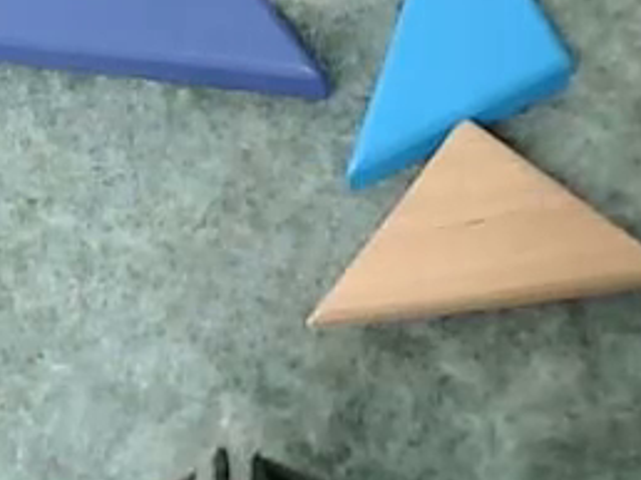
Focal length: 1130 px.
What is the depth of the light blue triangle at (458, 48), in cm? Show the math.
Real span ≈ 2.4 cm
Edge pixels: (392, 26), (564, 83)
Span in pixels = √((564 - 392)² + (83 - 26)²) = 181 px
Distance = focal length · real span / span in pixels = 1130 · 2.4 / 181 = 15.0 cm
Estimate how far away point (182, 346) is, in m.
0.154
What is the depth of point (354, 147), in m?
0.156
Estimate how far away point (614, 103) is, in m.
0.152
